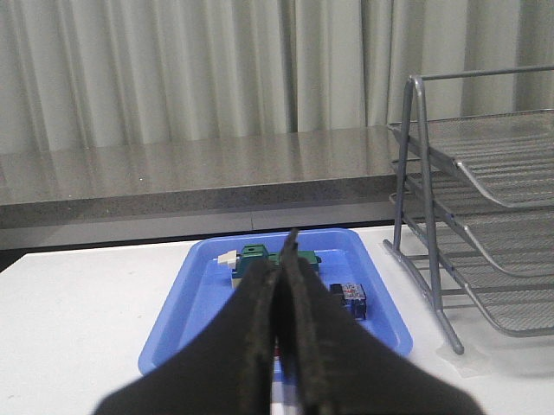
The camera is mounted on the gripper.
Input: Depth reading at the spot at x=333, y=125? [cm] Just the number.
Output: 125.5
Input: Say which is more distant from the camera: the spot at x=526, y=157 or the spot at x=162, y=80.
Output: spot at x=162, y=80
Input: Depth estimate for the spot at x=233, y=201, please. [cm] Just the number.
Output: 75.7
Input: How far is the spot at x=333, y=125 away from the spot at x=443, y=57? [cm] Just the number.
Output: 35.1
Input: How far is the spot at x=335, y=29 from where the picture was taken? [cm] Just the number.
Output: 117.4
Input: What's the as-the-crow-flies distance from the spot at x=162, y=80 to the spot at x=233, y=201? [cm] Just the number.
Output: 68.0
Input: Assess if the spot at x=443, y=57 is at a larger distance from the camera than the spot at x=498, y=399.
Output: Yes
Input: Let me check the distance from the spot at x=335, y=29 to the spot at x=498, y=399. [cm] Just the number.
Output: 101.6
